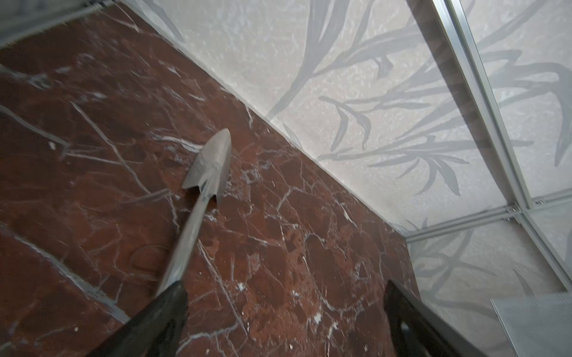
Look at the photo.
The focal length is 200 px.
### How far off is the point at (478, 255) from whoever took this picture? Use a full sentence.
The point at (478, 255) is at a depth of 0.73 meters.

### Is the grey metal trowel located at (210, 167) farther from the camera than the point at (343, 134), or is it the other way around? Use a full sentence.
Of the grey metal trowel located at (210, 167) and the point at (343, 134), the one with the larger depth is the point at (343, 134).

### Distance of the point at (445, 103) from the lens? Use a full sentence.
The depth at the point at (445, 103) is 0.48 meters.

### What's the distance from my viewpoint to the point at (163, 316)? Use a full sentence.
Measured from the camera, the point at (163, 316) is 0.08 meters away.

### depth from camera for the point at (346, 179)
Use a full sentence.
Measured from the camera, the point at (346, 179) is 0.69 meters away.

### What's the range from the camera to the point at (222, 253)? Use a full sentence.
From the lens, the point at (222, 253) is about 0.31 meters away.

